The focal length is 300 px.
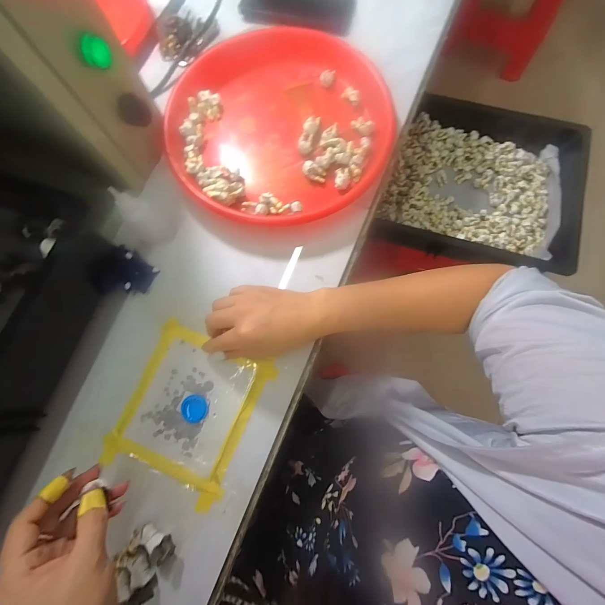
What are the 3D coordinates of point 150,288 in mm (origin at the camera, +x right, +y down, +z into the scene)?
(-191, -18, 379)

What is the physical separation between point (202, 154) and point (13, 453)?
1.339 ft

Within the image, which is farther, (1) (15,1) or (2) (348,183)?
(2) (348,183)

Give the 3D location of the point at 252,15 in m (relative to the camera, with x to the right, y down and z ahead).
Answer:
(-0.079, -0.456, 0.481)

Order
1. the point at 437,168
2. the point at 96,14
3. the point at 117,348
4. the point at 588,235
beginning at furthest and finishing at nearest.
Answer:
the point at 588,235
the point at 437,168
the point at 117,348
the point at 96,14

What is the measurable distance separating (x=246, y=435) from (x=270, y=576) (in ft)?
0.794

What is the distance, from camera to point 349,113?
427 mm

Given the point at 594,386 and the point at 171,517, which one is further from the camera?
the point at 171,517

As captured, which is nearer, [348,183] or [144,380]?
[144,380]

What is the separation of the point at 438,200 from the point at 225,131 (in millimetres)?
459

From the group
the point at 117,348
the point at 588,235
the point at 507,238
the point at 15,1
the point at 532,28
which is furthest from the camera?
the point at 588,235

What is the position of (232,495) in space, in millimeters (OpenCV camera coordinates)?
(-75, 208, 325)

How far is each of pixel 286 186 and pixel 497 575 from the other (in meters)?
0.408

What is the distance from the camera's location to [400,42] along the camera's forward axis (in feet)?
1.568

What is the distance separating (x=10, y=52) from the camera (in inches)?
9.20

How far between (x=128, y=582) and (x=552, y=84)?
2.199 m

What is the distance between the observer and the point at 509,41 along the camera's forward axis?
4.548ft

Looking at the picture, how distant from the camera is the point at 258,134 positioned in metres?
0.429

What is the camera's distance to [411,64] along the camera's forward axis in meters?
0.448

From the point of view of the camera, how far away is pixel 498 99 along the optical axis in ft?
5.052

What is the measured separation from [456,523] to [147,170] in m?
0.484

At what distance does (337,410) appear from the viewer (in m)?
0.460

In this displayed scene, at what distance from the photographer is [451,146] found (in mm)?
655
